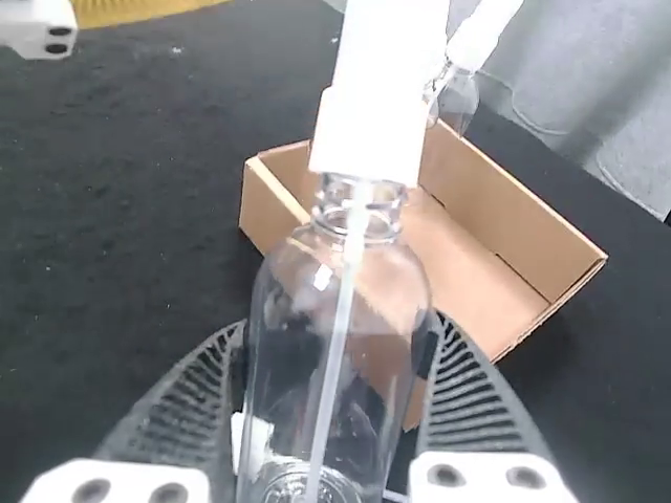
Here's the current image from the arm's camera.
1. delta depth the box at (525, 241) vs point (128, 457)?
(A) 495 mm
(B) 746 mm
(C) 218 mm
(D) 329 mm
(C) 218 mm
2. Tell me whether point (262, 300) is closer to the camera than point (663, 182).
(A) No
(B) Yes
(B) Yes
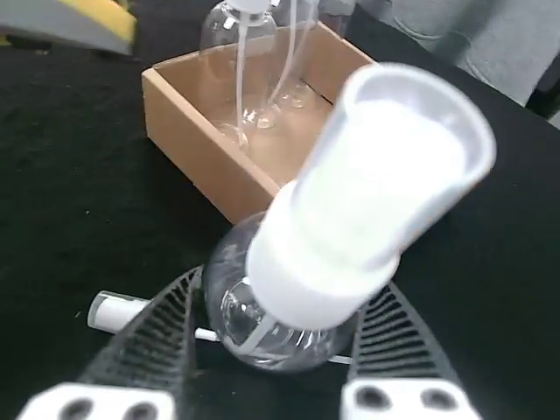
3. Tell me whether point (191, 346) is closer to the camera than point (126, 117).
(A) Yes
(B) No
(A) Yes
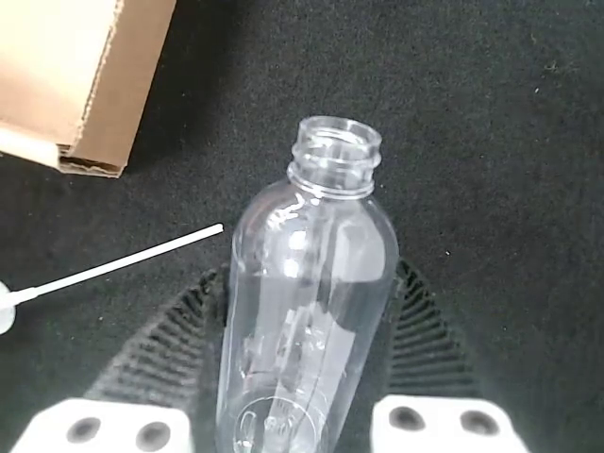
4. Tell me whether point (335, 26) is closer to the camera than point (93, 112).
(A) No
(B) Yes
(A) No
